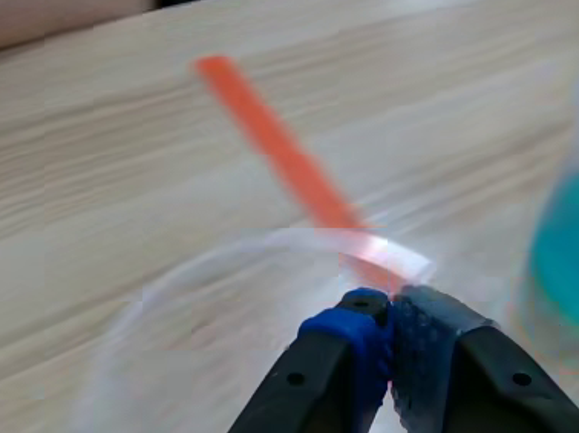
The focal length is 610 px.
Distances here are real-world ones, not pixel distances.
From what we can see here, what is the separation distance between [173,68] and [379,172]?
141mm

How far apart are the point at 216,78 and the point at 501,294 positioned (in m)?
0.20

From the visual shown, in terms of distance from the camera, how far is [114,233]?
283mm

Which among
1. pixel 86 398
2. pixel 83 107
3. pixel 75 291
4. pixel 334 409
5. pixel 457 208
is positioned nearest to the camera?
pixel 334 409

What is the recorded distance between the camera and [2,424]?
0.723 feet

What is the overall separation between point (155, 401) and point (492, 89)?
0.883ft

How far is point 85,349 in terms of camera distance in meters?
0.24

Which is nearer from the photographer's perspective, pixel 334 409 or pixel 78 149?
pixel 334 409

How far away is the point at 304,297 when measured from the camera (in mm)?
259

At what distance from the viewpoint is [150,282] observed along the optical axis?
0.868 ft

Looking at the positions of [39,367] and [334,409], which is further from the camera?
[39,367]

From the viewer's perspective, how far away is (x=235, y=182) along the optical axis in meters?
0.31

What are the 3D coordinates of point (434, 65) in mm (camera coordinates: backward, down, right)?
(-384, -94, 91)

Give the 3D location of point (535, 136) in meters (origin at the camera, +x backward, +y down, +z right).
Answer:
(-0.339, -0.046, 0.140)

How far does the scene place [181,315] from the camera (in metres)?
0.25

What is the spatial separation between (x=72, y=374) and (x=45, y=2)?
0.24 m

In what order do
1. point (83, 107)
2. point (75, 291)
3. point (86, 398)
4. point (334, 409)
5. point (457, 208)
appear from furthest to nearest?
point (83, 107) → point (457, 208) → point (75, 291) → point (86, 398) → point (334, 409)

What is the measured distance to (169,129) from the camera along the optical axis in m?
0.33

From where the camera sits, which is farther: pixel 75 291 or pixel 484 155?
pixel 484 155

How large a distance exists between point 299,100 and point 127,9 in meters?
0.14

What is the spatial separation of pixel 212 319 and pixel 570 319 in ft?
0.50

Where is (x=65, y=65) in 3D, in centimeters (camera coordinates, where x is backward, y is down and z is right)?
(-36.9, -8.6, -12.8)

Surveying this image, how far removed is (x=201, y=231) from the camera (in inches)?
11.21
